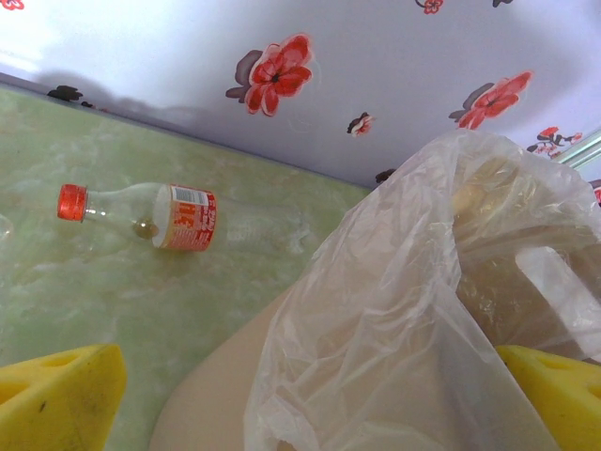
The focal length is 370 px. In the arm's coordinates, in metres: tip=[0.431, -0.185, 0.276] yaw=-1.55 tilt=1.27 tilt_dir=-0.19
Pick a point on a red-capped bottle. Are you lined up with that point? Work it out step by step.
Red-capped bottle: pixel (150, 218)
Going straight down, the gripper lands: below the image
Gap right in the image ≈ -0.026 m
Gap up in the image ≈ 0.191 m
Image right, in the arm's axes = (cos(yaw), sin(yaw)) = (cos(-1.55), sin(-1.55)) = (0.021, -1.000)
Image up, in the arm's axes = (-sin(yaw), cos(yaw)) = (1.000, 0.021)
Move = gap right × image right + gap up × image up = -0.026 × (0.021, -1.000) + 0.191 × (1.000, 0.021) = (0.190, 0.030) m
New position = tip + move = (0.431, -0.185) + (0.190, 0.030) = (0.621, -0.155) m
Distance to move = √(0.190² + 0.030²) = 0.192 m
Lined up (within 0.02 m)? 0.192 ≥ 0.02, so no
